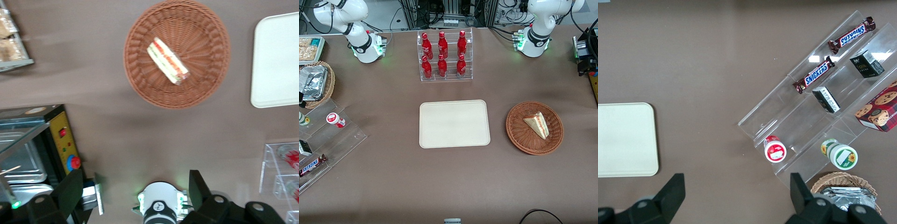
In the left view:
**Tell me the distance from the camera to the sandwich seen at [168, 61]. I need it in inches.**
18.3 in.

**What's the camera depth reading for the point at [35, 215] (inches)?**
I'd say 3.6 in.

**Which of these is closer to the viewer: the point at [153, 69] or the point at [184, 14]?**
That would be the point at [184, 14].

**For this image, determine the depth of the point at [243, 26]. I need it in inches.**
Depth: 20.0 in.

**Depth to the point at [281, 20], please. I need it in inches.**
Around 19.5 in.

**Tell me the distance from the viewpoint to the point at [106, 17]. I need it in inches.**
Roughly 20.6 in.

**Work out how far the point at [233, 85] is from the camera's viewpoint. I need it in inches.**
I'd estimate 22.6 in.

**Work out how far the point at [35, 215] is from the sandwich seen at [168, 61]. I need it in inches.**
Just about 17.0 in.

